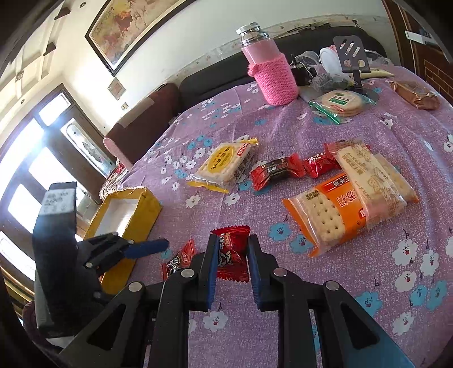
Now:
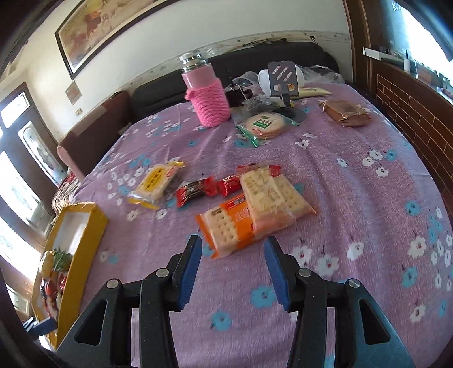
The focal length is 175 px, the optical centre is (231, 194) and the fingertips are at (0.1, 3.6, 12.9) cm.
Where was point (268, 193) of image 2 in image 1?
[375, 173]
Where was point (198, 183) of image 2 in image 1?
[281, 162]
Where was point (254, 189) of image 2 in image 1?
[357, 167]
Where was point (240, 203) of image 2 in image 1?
[341, 185]
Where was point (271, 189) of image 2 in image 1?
[376, 168]
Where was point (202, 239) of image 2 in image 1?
[291, 230]
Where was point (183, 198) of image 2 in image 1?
[262, 179]
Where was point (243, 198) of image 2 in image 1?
[344, 179]
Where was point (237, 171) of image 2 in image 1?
[325, 148]
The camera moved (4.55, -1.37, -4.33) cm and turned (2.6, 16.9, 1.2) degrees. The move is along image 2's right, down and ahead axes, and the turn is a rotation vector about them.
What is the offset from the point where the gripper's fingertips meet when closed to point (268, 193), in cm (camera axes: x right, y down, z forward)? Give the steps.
In image 1: (375, 173)
Lens distortion: too large to triangulate
Depth ≈ 18.8 cm
Right of the camera ≈ 4.1 cm
Down from the camera ≈ -0.2 cm
From the fingertips = (right, down, depth) − fingertips = (4.1, -0.2, 18.8) − (0.1, 3.6, 12.9) = (4.0, -3.8, 5.9) cm
Between the fingers? no
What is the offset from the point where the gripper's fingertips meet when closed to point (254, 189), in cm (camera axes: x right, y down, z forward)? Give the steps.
In image 1: (357, 167)
Lens distortion: too large to triangulate
Depth ≈ 19.8 cm
Right of the camera = (x − centre x) × depth ÷ focal length = (254 − 231) × 19.8 ÷ 175 = 2.6 cm
Down from the camera = (y − centre y) × depth ÷ focal length = (189 − 194) × 19.8 ÷ 175 = -0.6 cm
From the fingertips = (right, down, depth) − fingertips = (2.6, -0.6, 19.8) − (0.1, 3.6, 12.9) = (2.5, -4.2, 6.9) cm
Between the fingers? no
